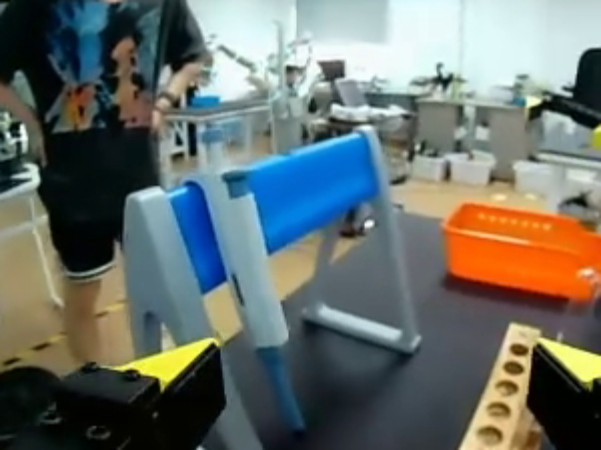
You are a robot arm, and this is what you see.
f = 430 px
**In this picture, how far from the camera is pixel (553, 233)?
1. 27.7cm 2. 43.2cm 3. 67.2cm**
3. 67.2cm

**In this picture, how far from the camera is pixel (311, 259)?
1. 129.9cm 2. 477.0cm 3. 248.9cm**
3. 248.9cm

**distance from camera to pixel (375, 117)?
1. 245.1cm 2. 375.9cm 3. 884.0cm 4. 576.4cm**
1. 245.1cm

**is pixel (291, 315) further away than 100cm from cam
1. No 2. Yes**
1. No

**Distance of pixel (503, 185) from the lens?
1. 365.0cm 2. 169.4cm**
1. 365.0cm

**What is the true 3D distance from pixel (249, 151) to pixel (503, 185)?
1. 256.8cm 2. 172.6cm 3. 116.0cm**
1. 256.8cm

